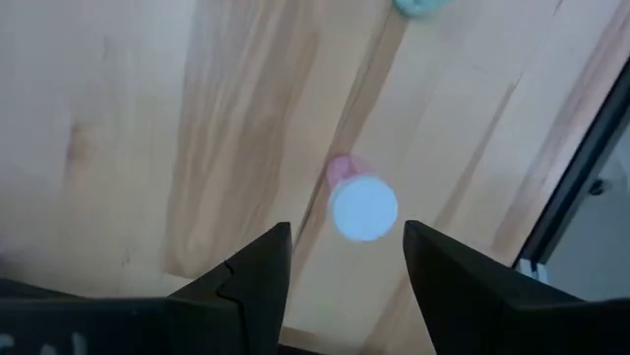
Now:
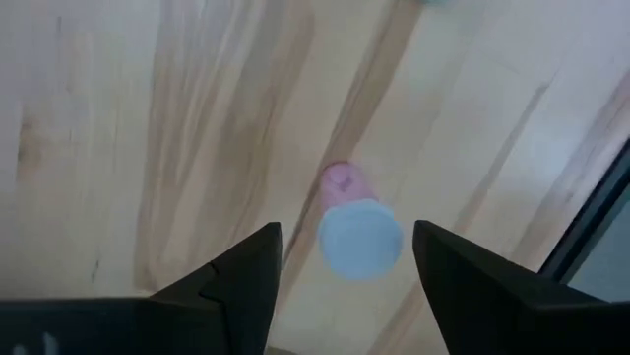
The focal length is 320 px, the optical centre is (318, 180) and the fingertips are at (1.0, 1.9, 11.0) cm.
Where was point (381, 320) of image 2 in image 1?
[381, 301]
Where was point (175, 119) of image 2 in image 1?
[202, 119]
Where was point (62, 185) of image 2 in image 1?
[102, 181]
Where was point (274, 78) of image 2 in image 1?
[286, 82]
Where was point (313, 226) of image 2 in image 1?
[321, 209]
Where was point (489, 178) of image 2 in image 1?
[472, 166]
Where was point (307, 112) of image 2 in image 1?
[314, 112]
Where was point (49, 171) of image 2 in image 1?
[92, 168]
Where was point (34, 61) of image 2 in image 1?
[84, 74]
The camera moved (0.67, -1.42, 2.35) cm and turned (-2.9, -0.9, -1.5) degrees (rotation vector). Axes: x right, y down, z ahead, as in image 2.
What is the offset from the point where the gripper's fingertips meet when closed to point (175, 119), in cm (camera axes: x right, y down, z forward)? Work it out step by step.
Same point in image 1: (202, 119)
Lens distortion: small
With the camera's turn undone = (202, 119) rotated by (2.9, 0.9, 1.5) degrees = (208, 99)
Parallax in x = 208 - 175 = 33 px
Pixels from centre = 208 - 318 = -110 px
Depth = (focal length · move right - pixels from centre · move ahead) / parallax = (320 · 0.67 - (-110) · 2.35) / 33 = (214.4 - (-258.5)) / 33 = 472.9 / 33 = 14.3 cm
Right of the camera = (x - centre x) · depth / focal length = (175 - 318) · 14.3 / 320 = -6.4 cm
Down from the camera = (y - centre y) · depth / focal length = (119 - 180) · 14.3 / 320 = -2.7 cm
Offset = (right, down, depth) - fingertips = (-6.4, -2.7, 14.3) - (1.0, 1.9, 11.0) = (-7.4, -4.6, 3.3) cm
Is that point where the fingertips would close? no
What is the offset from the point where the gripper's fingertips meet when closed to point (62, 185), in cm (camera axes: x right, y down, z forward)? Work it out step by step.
Same point in image 1: (102, 181)
Lens distortion: small
With the camera's turn undone = (102, 181) rotated by (2.9, 0.9, 1.5) degrees = (109, 159)
Parallax in x = 109 - 62 = 47 px
Pixels from centre = 109 - 318 = -209 px
Depth = (focal length · move right - pixels from centre · move ahead) / parallax = (320 · 0.67 - (-209) · 2.35) / 47 = (214.4 - (-491.15)) / 47 = 705.55 / 47 = 15.0 cm
Right of the camera ≈ -12.2 cm
Down from the camera ≈ 0.3 cm
Offset = (right, down, depth) - fingertips = (-12.2, 0.3, 15.0) - (1.0, 1.9, 11.0) = (-13.2, -1.6, 4.0) cm
Is that point where the fingertips would close? no
